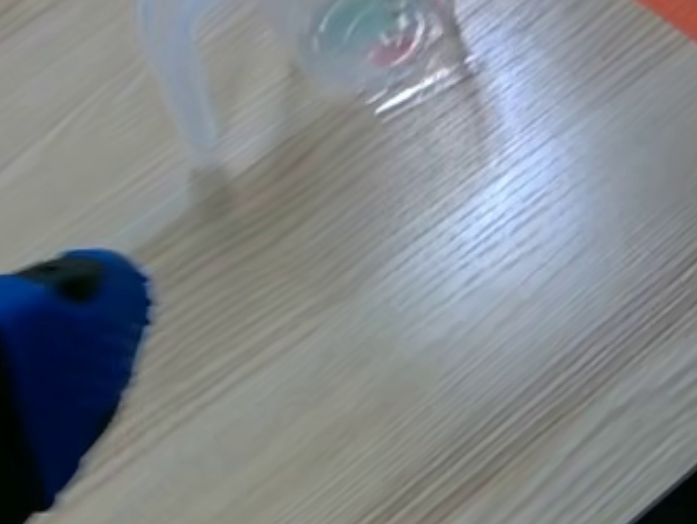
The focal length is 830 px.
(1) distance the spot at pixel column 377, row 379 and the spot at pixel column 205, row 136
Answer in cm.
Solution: 12.8
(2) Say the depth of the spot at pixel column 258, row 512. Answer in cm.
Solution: 28.6
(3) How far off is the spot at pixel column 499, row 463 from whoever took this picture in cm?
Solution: 27.3
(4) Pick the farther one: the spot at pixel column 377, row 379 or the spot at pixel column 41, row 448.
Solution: spot at pixel column 377, row 379
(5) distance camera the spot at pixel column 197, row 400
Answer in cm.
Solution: 31.0
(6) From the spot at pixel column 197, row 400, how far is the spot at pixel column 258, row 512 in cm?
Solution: 4.9
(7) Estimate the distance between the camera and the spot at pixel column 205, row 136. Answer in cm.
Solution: 34.9
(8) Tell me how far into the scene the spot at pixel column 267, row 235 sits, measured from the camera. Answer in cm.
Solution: 33.4
